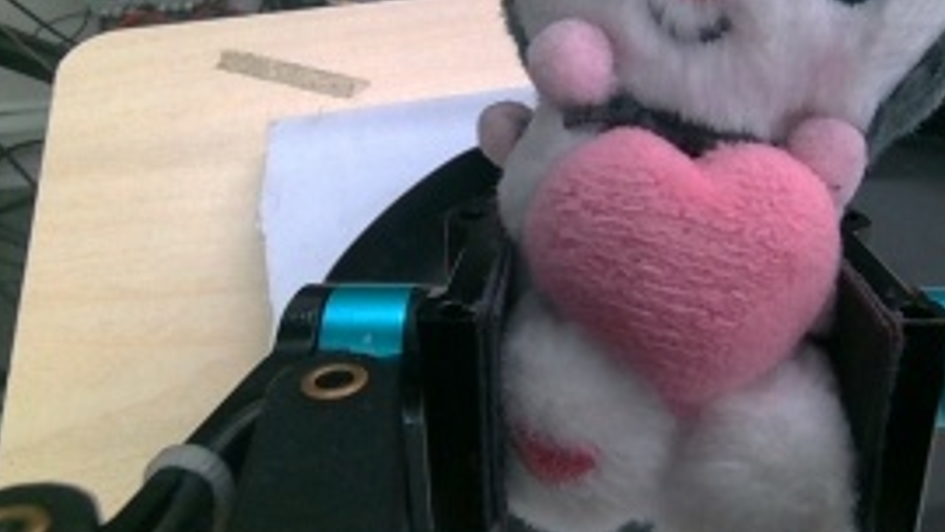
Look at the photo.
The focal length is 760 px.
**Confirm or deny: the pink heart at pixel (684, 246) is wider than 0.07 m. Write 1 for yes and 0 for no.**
0

